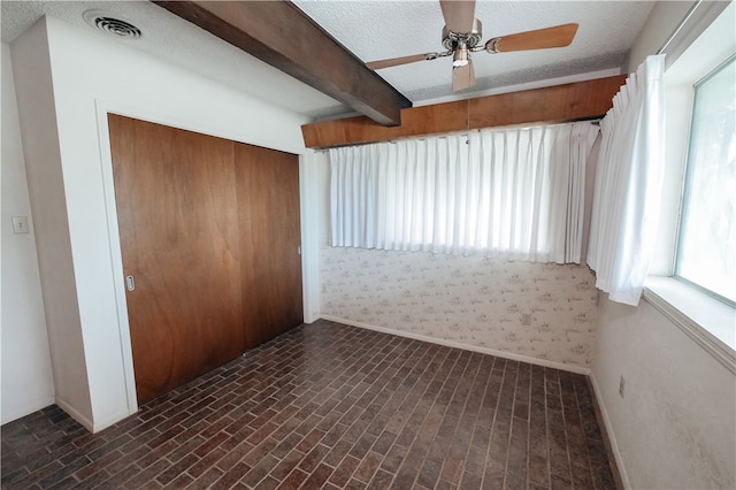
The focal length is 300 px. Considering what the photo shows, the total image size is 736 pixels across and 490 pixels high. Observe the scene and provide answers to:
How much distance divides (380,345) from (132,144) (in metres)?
2.80

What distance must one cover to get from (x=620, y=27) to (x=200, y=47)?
270 cm

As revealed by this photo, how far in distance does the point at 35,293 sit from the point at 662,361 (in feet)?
12.2

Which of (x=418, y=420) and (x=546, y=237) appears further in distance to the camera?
(x=546, y=237)

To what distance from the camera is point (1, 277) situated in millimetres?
1973

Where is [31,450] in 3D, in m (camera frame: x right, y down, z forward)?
(-2.07, 1.26, 1.83)

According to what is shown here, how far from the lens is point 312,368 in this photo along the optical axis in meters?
2.78

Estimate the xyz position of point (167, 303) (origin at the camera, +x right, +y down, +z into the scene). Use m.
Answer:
(-1.59, 0.46, 2.35)

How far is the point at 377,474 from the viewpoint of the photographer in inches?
65.7

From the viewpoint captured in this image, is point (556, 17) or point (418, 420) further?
point (418, 420)

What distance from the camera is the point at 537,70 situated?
2.43m

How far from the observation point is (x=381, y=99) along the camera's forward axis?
2590mm

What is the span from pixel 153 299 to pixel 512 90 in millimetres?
3514

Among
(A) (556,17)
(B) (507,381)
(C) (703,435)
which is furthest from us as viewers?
(B) (507,381)

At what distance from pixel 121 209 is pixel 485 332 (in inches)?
129

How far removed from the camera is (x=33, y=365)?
84.6 inches

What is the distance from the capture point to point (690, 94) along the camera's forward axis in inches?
60.6

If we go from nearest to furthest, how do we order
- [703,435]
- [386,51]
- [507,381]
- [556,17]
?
[703,435] → [556,17] → [386,51] → [507,381]

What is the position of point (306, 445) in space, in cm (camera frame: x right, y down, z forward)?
(-39, 127, 187)

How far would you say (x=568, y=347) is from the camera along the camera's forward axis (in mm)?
2695

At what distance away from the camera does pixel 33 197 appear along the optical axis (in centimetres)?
200

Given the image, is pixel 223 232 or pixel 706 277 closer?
pixel 706 277

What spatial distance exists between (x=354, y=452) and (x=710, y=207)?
7.31 feet
